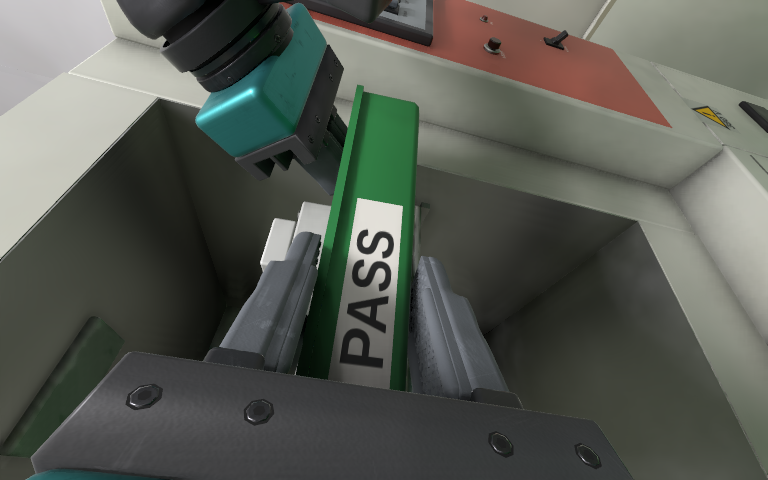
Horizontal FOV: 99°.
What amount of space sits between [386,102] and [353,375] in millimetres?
152

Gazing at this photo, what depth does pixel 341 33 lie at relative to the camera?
0.318m

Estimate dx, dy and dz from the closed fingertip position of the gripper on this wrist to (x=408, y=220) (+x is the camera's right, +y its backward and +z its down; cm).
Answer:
(2.0, -0.3, -2.4)

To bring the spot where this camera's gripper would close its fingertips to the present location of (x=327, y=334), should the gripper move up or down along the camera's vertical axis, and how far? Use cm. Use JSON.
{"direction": "down", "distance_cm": 2.1}

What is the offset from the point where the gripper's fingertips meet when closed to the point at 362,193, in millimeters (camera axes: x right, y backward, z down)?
(-2, -6, -37)

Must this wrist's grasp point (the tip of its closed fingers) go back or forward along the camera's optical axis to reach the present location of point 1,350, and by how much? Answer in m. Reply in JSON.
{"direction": "forward", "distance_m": 0.054}

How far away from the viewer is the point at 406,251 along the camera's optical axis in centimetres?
14.7

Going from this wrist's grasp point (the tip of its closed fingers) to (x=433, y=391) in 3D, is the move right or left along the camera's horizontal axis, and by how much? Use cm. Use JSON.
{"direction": "right", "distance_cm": 2.4}

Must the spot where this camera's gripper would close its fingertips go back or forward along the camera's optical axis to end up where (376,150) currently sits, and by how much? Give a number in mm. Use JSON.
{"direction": "forward", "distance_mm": 22}

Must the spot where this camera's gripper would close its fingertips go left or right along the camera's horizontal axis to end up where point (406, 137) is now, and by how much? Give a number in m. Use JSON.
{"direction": "right", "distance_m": 0.021}

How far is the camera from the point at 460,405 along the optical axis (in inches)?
2.59

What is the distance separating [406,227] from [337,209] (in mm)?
33

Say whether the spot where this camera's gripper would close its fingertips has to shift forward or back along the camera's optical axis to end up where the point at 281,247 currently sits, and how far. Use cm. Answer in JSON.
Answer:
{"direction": "forward", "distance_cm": 6.0}

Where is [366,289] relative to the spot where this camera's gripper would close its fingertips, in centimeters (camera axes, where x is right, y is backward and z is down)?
(0.1, 1.9, 0.6)

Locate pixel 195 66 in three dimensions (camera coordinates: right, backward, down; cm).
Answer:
(-9.3, -16.3, -8.6)

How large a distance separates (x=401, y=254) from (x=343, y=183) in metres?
0.044

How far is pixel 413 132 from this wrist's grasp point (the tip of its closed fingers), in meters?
0.086

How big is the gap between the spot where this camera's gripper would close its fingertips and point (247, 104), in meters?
0.101

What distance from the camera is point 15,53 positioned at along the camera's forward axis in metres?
0.994

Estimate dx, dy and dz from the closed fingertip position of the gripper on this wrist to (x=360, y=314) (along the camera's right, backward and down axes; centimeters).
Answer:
(-0.1, 2.4, 1.5)
